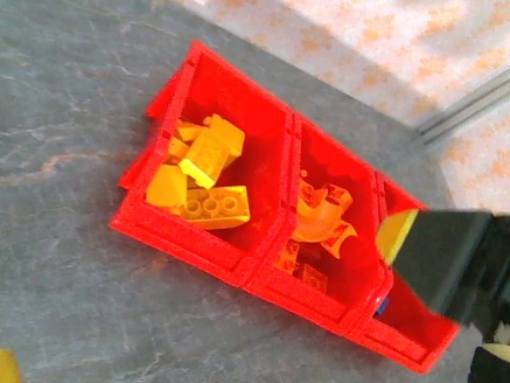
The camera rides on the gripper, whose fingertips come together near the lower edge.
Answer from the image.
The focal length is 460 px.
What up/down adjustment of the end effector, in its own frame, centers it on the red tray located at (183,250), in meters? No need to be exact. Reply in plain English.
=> The up/down move of the end effector in its own frame that lines it up with the red tray located at (183,250) is 0.12 m down.
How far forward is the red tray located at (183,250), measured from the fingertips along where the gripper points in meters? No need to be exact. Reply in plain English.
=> In the pointing direction, the distance still to close between the jaws and the red tray located at (183,250) is 0.23 m.
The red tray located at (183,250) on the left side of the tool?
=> Yes
